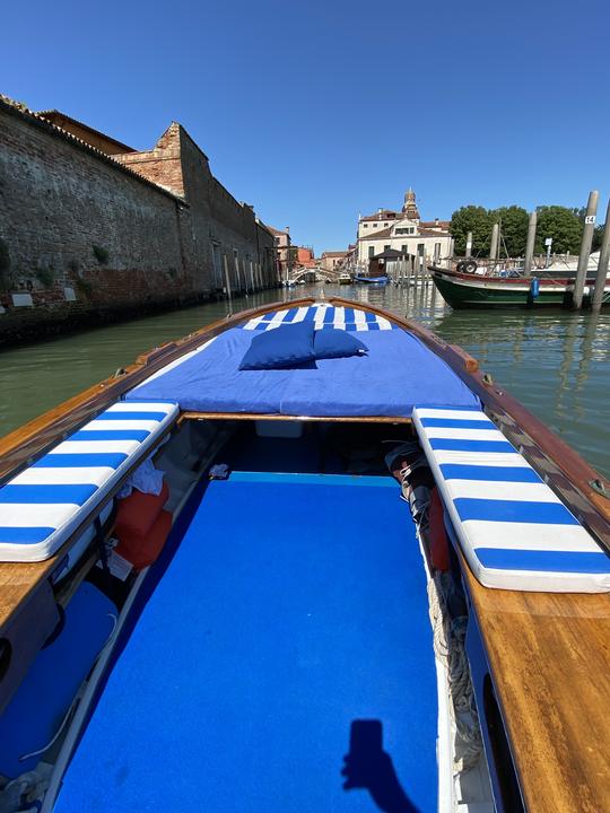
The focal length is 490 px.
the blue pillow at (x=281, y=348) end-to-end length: 0.4 m
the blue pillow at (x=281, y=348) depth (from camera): 2.6 m
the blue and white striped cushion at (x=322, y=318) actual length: 1.3 m
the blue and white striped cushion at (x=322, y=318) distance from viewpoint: 4.2 m
